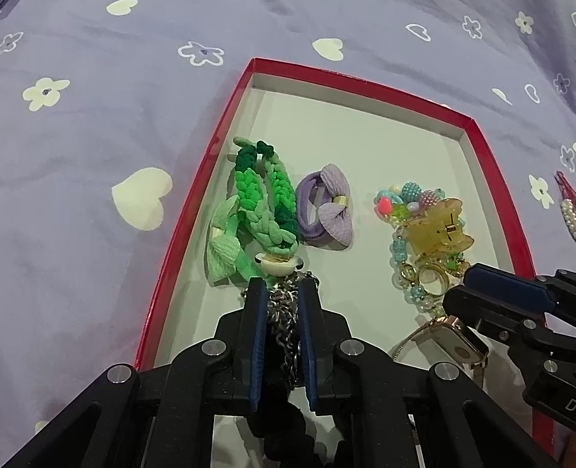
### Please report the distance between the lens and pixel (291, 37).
0.284 m.

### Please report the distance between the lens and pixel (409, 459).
0.045 m.

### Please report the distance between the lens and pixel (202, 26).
0.252 m.

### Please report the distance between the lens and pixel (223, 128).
0.180 m.

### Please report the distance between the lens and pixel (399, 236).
0.182 m.

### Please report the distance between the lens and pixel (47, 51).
0.195 m.

